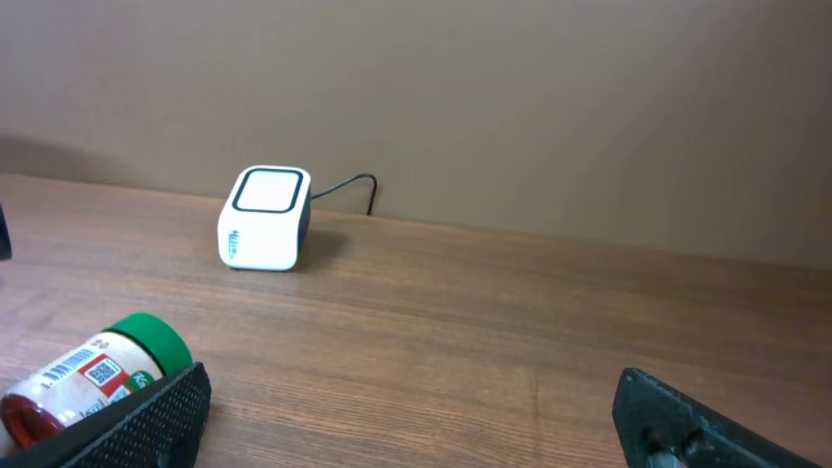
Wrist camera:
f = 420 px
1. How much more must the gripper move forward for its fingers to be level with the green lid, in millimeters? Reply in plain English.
Something like 161mm.
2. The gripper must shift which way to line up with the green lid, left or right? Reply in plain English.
From what I can see, left.
